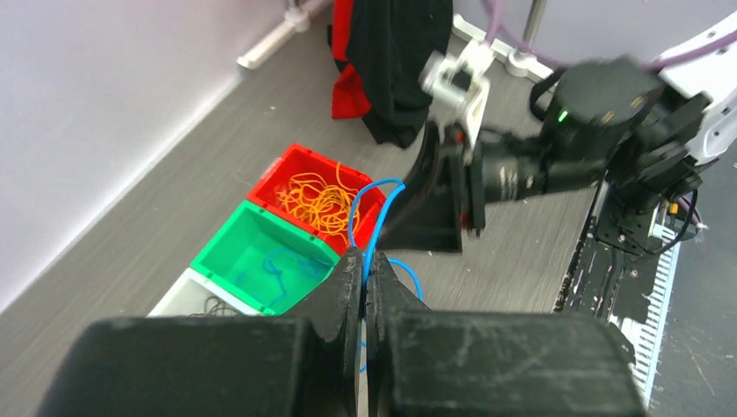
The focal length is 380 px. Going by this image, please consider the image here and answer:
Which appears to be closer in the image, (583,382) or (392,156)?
(583,382)

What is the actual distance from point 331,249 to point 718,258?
0.58 m

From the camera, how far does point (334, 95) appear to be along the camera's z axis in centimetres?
72.4

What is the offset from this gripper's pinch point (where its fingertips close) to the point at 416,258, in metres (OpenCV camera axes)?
(0.077, 0.055, 0.429)

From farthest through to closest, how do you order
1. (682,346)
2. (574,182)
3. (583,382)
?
(682,346) → (574,182) → (583,382)

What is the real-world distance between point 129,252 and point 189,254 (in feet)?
0.33

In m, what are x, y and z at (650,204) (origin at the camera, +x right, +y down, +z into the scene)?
(0.434, -0.010, 0.572)

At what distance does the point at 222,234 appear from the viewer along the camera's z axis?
1.710 feet

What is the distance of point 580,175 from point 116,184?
0.70 meters

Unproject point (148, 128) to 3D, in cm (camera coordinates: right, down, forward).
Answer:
(-39.1, -14.7, 66.2)

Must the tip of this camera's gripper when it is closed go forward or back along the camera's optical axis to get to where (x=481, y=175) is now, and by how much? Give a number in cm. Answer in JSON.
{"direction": "forward", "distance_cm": 15.5}

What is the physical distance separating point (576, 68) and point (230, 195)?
545 mm

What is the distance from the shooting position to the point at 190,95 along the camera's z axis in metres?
0.71

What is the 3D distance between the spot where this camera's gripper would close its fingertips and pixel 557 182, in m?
0.24

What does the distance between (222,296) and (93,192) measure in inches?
13.33

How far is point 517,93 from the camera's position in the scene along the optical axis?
2.414ft

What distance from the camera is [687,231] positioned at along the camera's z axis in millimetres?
579

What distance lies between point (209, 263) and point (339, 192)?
217mm

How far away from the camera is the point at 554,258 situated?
0.57 m

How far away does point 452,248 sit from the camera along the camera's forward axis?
341 mm

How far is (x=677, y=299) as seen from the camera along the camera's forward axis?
53.1 cm

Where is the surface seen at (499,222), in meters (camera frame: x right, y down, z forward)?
(0.210, 0.019, 0.602)

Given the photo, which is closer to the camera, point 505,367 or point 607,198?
point 505,367

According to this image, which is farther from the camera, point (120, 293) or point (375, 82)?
point (120, 293)

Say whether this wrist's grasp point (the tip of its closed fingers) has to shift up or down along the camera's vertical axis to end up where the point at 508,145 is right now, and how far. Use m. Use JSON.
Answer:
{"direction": "up", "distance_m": 0.074}

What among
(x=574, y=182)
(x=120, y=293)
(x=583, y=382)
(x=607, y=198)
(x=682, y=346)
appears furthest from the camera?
(x=607, y=198)

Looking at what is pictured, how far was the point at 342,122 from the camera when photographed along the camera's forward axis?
0.71m
